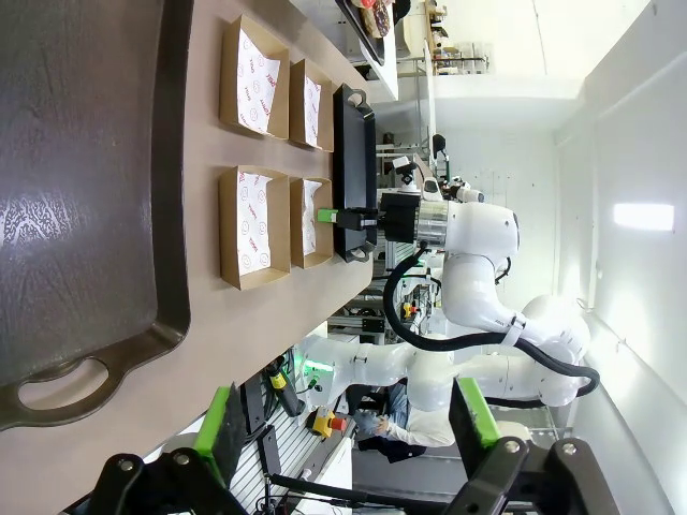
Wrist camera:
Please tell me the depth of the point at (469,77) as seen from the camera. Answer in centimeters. It's roughly 374.9 cm from the lens.
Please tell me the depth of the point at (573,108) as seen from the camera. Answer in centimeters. It's roughly 356.9 cm from the lens.
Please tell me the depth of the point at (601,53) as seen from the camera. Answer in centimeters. It's roughly 296.9 cm from the lens.
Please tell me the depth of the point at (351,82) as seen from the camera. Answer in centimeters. It's roughly 90.2 cm from the lens.
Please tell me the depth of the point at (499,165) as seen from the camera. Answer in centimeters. It's roughly 435.9 cm from the lens.
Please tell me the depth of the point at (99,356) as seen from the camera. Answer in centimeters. It's roughly 26.4 cm from the lens.
